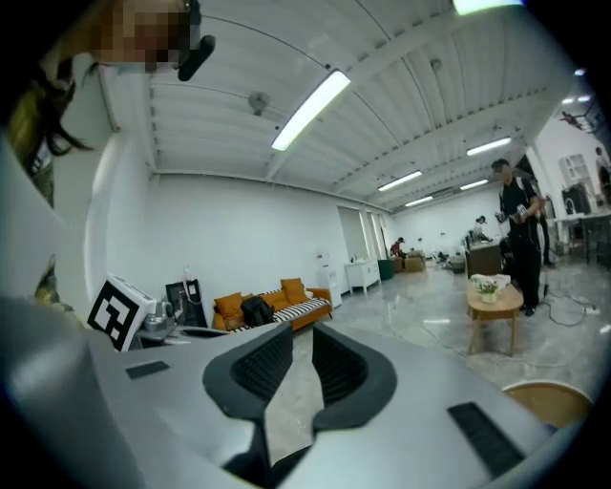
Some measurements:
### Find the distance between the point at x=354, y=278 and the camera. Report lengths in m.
3.363 m.

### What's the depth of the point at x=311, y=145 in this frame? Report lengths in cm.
Roughly 202.6 cm.

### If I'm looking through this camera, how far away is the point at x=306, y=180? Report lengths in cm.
The camera is 303.7 cm from the point at x=306, y=180.

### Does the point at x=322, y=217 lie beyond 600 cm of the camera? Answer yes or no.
No

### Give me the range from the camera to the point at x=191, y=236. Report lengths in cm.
Looks like 172.3 cm.

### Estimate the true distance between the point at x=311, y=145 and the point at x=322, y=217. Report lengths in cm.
Roughly 161.1 cm.

